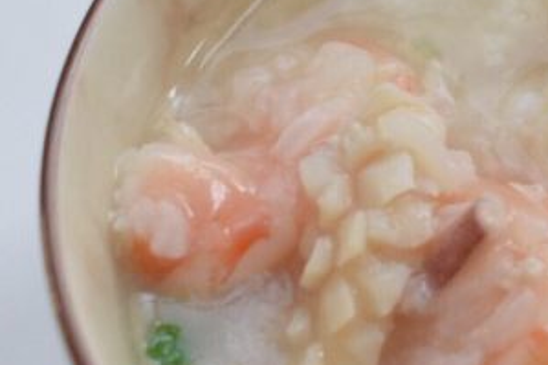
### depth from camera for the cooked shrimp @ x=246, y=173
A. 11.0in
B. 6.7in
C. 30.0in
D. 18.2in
A. 11.0in

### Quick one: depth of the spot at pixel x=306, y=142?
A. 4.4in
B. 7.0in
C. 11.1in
C. 11.1in

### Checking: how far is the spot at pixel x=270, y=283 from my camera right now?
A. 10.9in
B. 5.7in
A. 10.9in

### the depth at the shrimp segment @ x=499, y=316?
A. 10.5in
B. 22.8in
A. 10.5in

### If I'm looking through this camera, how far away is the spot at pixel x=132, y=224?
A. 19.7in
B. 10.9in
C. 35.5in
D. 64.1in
B. 10.9in

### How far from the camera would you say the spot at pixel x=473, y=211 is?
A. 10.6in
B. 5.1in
A. 10.6in

